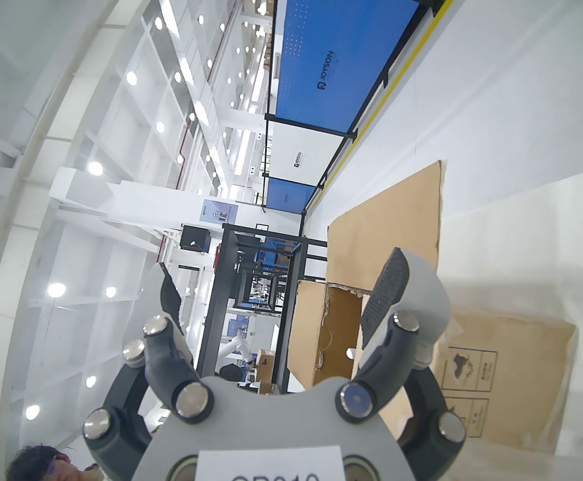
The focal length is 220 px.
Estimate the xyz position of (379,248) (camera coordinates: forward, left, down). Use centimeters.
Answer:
(24.1, -10.3, 1.1)

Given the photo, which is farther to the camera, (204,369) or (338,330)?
(204,369)

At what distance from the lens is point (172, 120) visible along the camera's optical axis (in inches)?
204.84

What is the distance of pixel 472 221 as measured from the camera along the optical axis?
30.1cm

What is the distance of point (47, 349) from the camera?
11.071ft

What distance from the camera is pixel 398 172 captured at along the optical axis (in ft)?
5.171

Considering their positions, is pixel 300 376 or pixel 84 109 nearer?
pixel 300 376

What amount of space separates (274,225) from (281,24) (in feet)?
8.660

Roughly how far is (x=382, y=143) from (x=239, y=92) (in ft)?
19.777

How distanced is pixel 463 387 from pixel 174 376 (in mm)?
211

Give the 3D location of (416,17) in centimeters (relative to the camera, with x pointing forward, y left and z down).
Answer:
(144.8, -97.4, -167.2)

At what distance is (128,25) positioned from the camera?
3.355 metres

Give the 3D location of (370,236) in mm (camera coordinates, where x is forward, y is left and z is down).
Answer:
(264, -102, -3)

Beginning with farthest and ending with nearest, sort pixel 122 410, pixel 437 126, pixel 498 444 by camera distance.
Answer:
pixel 437 126 > pixel 498 444 > pixel 122 410

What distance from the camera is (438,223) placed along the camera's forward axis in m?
0.160

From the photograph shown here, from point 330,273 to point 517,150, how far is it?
0.950 metres

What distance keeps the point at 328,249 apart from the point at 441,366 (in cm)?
29.3

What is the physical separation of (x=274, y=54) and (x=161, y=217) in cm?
299.3

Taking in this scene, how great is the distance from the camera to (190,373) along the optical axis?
67mm

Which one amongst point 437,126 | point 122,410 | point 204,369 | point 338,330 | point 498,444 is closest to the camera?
point 122,410

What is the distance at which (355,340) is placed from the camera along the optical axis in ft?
1.472

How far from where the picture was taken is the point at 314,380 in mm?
441

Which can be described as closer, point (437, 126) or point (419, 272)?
point (419, 272)
